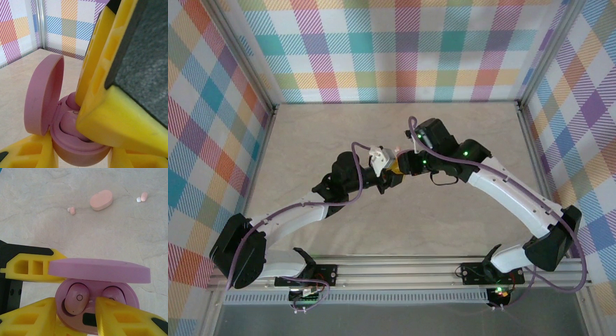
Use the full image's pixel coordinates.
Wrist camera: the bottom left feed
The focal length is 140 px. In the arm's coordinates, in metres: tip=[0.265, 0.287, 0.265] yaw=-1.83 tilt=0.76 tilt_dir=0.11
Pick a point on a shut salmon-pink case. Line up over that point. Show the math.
Shut salmon-pink case: at (102, 199)
Spot straight below the gripper: (75, 304)
Offset right in the image ≈ -0.002 m
Offset up in the image ≈ 0.225 m
Image right, in the arm's axes = (cos(yaw), sin(yaw)) = (cos(-1.83), sin(-1.83)) = (-0.256, -0.967)
Image up, in the arm's axes = (-sin(yaw), cos(yaw)) = (0.967, -0.256)
Move = offset right × image right + offset up × image up = -0.002 × (-0.256, -0.967) + 0.225 × (0.967, -0.256) = (0.218, -0.056) m
Goal = tip + move = (0.265, 0.287) + (0.218, -0.056) = (0.483, 0.231) m
Distance to move = √(0.218² + (-0.056)²) = 0.225 m
Lined up before moving (within 0.02 m)? 0.225 ≥ 0.02, so no
